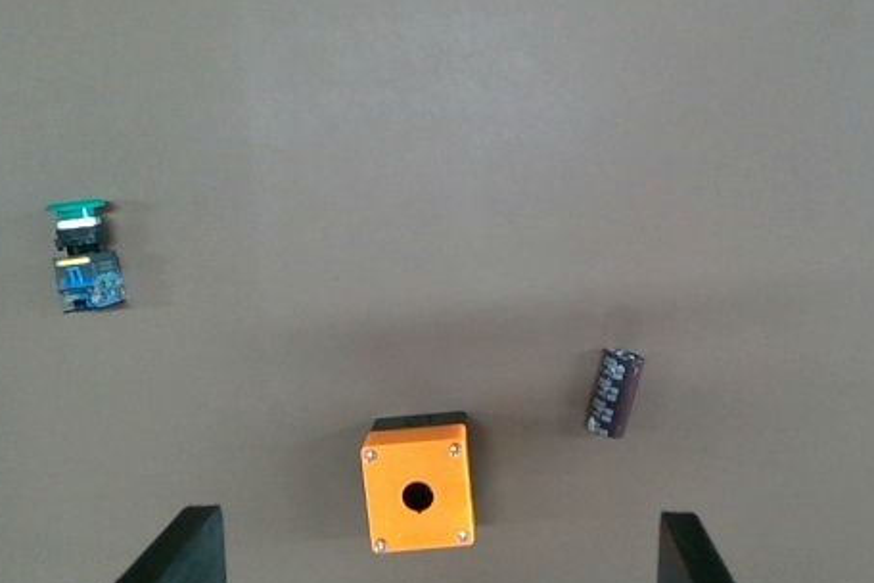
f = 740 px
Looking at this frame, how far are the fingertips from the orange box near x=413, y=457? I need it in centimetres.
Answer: approximately 35.9 centimetres
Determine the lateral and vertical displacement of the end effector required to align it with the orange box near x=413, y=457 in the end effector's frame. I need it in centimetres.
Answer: left by 4.4 centimetres; down by 11.6 centimetres
